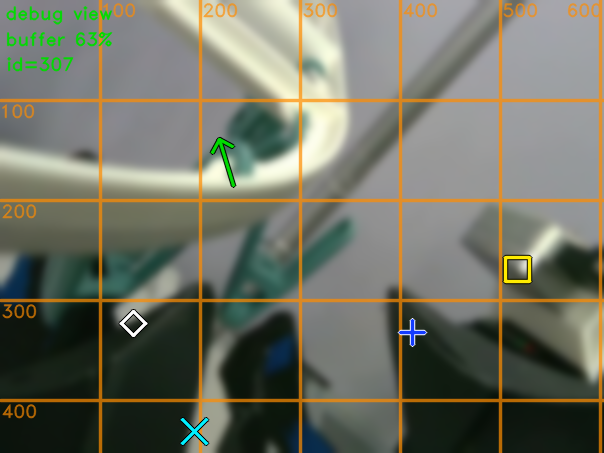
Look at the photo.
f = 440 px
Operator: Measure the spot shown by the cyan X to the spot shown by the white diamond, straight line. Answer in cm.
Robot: 47
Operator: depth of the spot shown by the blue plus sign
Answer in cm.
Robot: 11
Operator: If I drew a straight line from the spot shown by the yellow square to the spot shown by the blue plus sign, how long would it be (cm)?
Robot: 8
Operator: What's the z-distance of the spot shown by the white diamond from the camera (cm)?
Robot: 11
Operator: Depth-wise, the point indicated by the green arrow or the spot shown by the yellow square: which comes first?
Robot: spot shown by the yellow square
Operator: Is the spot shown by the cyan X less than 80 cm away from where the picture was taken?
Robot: yep
